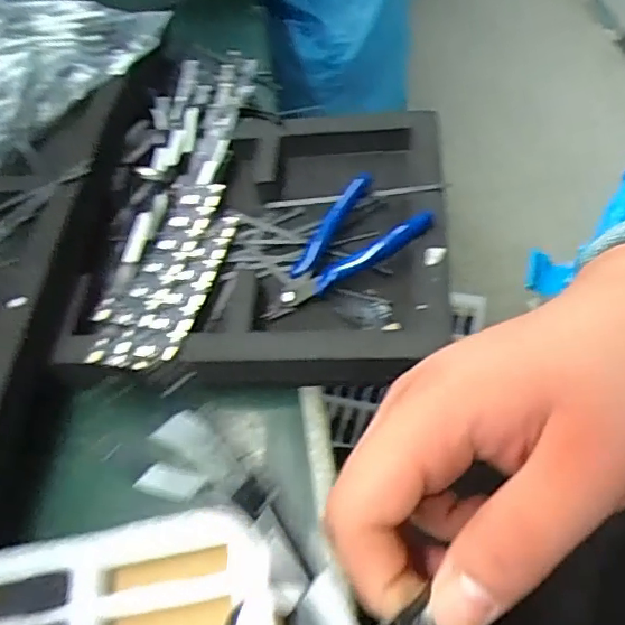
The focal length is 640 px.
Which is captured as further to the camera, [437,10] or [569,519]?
[437,10]

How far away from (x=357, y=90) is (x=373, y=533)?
90.9 centimetres

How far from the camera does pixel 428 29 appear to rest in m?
1.36

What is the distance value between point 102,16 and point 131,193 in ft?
0.60

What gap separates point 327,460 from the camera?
362mm

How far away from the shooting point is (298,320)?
0.40m

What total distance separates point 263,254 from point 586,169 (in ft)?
4.29

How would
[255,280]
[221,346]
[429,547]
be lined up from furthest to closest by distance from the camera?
1. [255,280]
2. [221,346]
3. [429,547]

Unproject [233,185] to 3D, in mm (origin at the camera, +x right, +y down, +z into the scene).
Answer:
(-58, -93, 465)

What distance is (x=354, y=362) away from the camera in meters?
0.37

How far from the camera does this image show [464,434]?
0.18 metres

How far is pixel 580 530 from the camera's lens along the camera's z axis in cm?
16.6

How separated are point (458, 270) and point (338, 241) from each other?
941mm

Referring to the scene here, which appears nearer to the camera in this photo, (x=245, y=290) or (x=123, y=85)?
(x=245, y=290)

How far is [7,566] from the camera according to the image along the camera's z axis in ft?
1.03

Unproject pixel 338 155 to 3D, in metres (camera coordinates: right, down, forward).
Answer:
(0.020, -0.122, 0.492)

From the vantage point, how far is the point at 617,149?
5.280 ft

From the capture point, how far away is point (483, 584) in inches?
6.56

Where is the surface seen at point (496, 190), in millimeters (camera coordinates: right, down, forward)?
(418, -276, 1444)

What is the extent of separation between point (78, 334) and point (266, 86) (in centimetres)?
30.1

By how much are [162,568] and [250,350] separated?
12.5 cm

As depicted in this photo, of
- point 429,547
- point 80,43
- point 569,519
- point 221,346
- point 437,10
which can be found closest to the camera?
point 569,519
